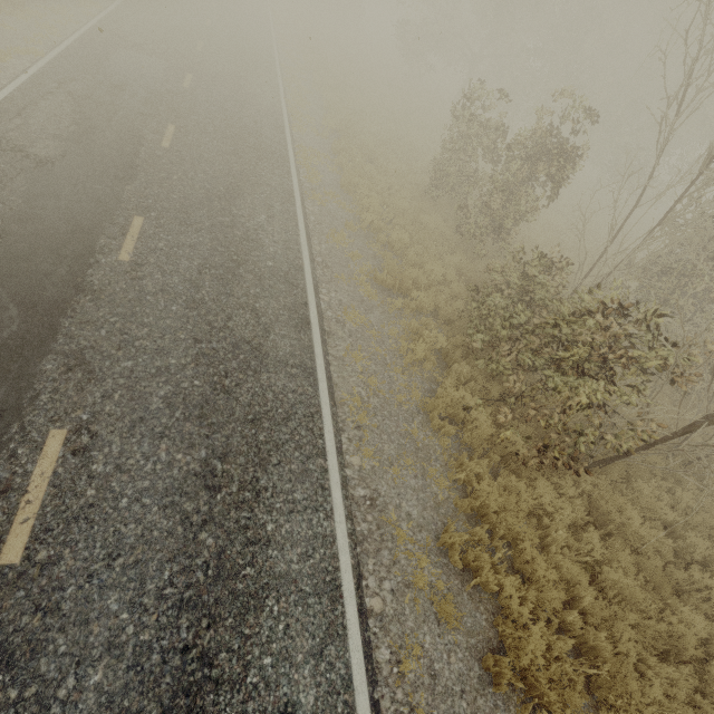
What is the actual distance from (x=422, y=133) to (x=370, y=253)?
14625mm

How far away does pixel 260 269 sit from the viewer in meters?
7.94

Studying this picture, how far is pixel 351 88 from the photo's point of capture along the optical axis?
22.0 m

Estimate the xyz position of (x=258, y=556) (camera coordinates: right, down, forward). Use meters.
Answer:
(-1.23, 2.49, 4.46)

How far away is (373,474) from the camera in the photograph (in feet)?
19.6

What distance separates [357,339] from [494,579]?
499 centimetres

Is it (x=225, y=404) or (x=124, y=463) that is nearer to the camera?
(x=124, y=463)

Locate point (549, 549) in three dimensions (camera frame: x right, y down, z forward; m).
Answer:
(3.38, 3.38, 6.26)

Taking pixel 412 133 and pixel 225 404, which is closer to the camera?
pixel 225 404

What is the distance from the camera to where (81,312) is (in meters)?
5.65

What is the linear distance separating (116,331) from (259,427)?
2740mm

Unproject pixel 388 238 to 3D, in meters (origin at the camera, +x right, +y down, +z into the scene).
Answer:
(1.00, -3.75, 11.26)

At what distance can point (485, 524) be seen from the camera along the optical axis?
595 cm

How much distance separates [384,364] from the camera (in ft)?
25.5

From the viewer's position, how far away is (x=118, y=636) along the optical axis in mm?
3564

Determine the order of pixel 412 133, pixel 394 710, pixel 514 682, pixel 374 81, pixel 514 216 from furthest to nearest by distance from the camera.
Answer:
pixel 374 81
pixel 412 133
pixel 514 216
pixel 514 682
pixel 394 710

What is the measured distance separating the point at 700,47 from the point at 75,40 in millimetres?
17666

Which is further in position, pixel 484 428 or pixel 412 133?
pixel 412 133

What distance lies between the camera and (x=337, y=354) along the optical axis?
7.41 meters

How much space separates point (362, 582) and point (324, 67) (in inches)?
1009

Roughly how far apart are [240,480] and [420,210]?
11753mm

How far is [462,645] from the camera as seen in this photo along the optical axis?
4.85 m

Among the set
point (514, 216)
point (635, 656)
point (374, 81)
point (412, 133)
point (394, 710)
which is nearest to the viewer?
point (394, 710)
